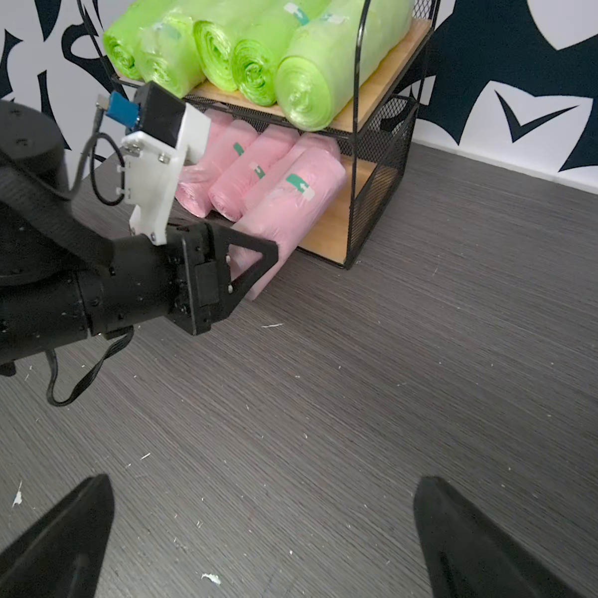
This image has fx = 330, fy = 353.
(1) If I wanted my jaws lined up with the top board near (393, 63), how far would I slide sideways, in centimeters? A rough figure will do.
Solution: Centering the tool tip on the top board near (393, 63) calls for a sideways translation of 10 centimeters right.
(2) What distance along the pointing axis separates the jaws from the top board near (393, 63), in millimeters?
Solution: Along the gripper's pointing direction, the top board near (393, 63) lies ahead of the fingertips by 270 millimeters.
